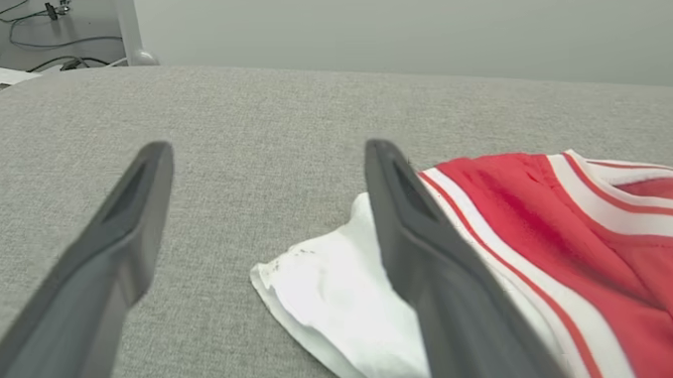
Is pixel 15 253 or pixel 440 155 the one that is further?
pixel 440 155

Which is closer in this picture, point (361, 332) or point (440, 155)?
point (361, 332)

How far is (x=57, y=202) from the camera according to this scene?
0.255 m

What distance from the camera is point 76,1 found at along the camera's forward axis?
1.393m

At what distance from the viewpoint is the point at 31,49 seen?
114.1cm

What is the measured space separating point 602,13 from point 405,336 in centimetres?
51.3

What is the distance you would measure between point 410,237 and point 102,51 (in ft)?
4.201

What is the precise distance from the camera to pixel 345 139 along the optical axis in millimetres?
309

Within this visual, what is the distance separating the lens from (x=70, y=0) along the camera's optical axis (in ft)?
4.612

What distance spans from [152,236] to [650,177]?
25.7 cm

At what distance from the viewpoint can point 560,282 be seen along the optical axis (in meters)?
0.219

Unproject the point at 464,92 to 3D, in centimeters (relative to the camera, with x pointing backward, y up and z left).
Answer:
(-37.4, 7.2, -9.3)

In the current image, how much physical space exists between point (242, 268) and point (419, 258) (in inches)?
6.28

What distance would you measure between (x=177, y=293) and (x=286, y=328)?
52 millimetres

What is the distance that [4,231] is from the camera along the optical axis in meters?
0.237

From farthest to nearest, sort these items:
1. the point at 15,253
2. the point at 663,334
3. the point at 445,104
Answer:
the point at 445,104, the point at 15,253, the point at 663,334

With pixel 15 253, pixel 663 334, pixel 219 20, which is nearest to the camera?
pixel 663 334

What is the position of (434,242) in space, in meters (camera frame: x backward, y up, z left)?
(-0.083, -0.008, -0.015)

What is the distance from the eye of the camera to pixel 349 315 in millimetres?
204

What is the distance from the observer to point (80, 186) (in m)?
0.266

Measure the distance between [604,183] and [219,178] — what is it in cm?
19.6

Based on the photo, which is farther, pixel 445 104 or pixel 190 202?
pixel 445 104

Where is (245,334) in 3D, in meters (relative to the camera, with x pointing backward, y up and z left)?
(-0.205, -0.060, 0.038)
